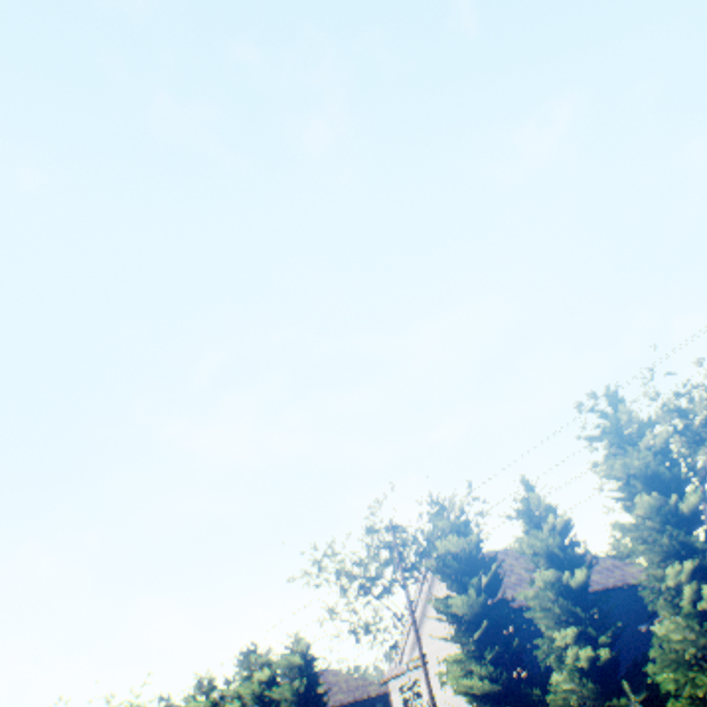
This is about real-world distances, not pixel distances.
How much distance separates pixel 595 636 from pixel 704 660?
4.42 meters

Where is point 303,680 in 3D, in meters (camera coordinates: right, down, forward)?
(-2.54, 19.90, 40.80)

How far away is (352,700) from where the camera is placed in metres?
73.8

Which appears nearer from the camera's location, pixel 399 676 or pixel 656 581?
pixel 656 581

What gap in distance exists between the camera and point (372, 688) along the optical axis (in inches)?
3003

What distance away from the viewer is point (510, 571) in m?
37.7

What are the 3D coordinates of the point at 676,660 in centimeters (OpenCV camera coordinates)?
(1012, 955, 1882)

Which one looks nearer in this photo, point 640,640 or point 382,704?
point 640,640

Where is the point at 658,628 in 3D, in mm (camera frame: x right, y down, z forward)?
(9719, 8700, 19130)

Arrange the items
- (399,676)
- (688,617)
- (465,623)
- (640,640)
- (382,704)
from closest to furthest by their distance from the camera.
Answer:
(688,617), (465,623), (640,640), (399,676), (382,704)

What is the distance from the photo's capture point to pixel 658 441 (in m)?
20.8

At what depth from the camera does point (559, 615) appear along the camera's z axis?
75.7ft

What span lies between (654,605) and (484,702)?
10.6 m

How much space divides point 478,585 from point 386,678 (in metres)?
26.3

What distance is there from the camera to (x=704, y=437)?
3747cm

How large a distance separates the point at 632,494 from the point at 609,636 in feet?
20.4

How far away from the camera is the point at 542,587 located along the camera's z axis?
76.1 ft

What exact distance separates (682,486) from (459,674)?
1277 centimetres

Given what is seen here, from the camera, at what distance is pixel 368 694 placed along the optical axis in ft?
246

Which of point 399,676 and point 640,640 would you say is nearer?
point 640,640

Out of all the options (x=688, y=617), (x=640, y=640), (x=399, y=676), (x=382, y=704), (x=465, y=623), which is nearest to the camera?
(x=688, y=617)

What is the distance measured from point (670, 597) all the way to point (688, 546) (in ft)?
5.51

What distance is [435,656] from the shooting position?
37402 mm
